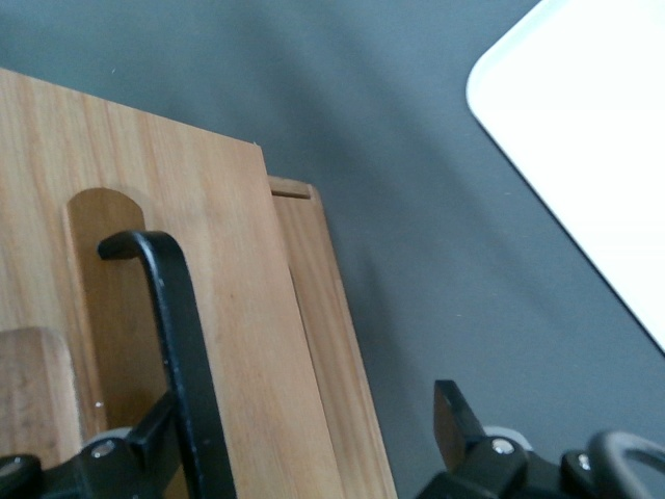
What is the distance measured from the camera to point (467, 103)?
0.338 meters

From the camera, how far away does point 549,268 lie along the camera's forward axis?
1.016 feet

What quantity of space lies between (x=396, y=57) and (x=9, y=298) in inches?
13.65

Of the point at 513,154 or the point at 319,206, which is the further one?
the point at 319,206

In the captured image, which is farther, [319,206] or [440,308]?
[319,206]

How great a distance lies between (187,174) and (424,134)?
224 millimetres

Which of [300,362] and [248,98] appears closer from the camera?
[300,362]

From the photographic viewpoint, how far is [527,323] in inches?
12.55

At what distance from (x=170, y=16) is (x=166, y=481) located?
1.939ft

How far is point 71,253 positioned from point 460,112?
304 mm

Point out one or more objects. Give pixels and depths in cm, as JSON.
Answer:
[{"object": "black handle", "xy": [179, 322], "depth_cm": 12.6}]

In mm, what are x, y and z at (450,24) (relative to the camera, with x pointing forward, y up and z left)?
(342, 195, -98)

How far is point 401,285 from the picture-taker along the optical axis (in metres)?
0.373

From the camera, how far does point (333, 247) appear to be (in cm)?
40.9

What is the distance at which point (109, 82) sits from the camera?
0.611 metres

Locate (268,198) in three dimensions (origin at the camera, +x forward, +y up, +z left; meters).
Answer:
(0.255, 0.033, 0.044)

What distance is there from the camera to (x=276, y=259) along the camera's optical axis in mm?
245

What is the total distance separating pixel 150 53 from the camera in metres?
0.557
